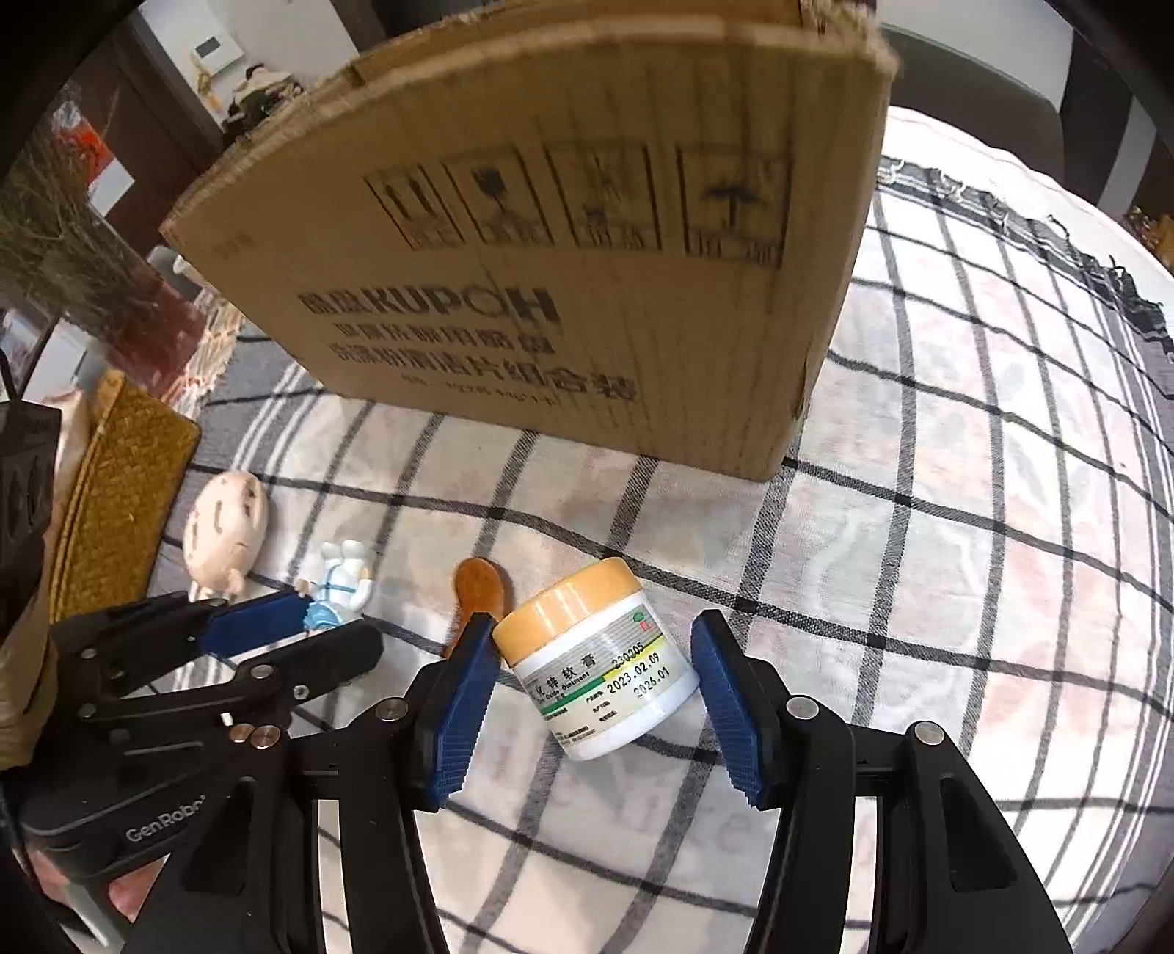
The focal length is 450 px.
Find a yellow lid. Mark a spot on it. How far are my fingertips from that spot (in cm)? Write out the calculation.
Where the fingertips would meet: at (597, 630), depth ≈ 12.9 cm
Yellow lid: at (601, 584), depth ≈ 10.1 cm
Ahead = object depth - fingertip depth = 10.1 - 12.9 = -2.8 cm
Right of the fingertips ≈ 0.1 cm
Down from the fingertips ≈ -1.9 cm
Total distance = √(ahead² + right² + down²) = √((-2.8)² + 0.1² + (-1.9)²) = 3.4 cm
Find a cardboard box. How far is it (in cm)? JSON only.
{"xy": [585, 220], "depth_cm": 7.0}
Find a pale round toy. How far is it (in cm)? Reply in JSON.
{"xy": [226, 528], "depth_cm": 17.5}
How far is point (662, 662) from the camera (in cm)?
9.6
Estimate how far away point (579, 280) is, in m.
0.087
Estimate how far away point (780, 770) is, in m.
0.063
